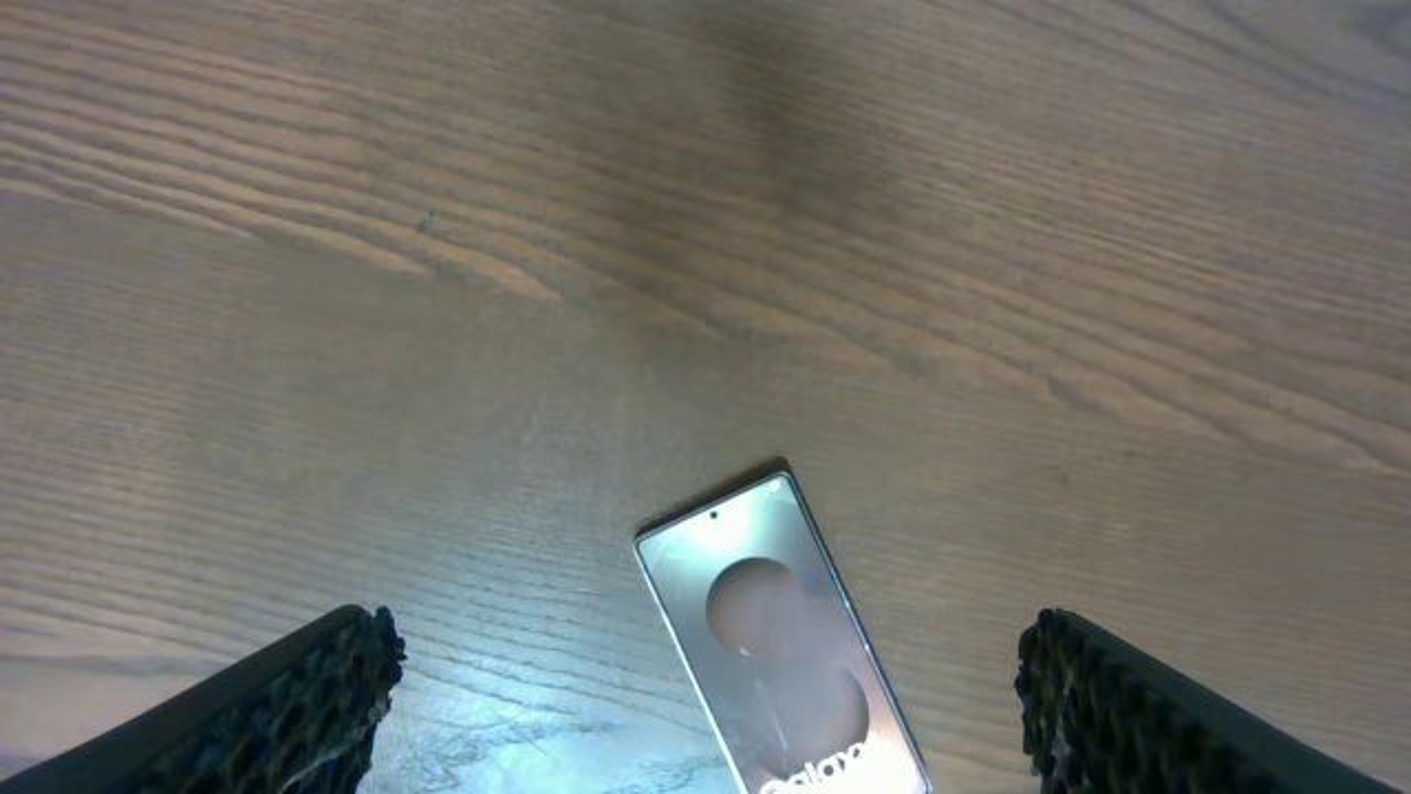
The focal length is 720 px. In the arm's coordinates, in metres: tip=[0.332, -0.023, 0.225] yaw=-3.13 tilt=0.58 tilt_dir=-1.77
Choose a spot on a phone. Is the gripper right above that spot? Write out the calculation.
Phone: at (737, 563)
Where the gripper would land: (639, 526)
Error right in the picture ≈ 0.045 m
Error up in the picture ≈ -0.017 m
Picture right, in the arm's axes = (cos(yaw), sin(yaw)) = (cos(-3.13), sin(-3.13)) = (-1.000, -0.012)
Picture up, in the arm's axes = (-sin(yaw), cos(yaw)) = (0.012, -1.000)
Move = error right × picture right + error up × picture up = 0.045 × (-1.000, -0.012) + (-0.017) × (0.012, -1.000) = (-0.045, 0.016) m
Goal = tip + move = (0.332, -0.023) + (-0.045, 0.016) = (0.287, -0.007) m
Distance to move = √((-0.045)² + 0.016²) = 0.048 m
Lined up (within 0.02 m)? 0.048 ≥ 0.02, so no
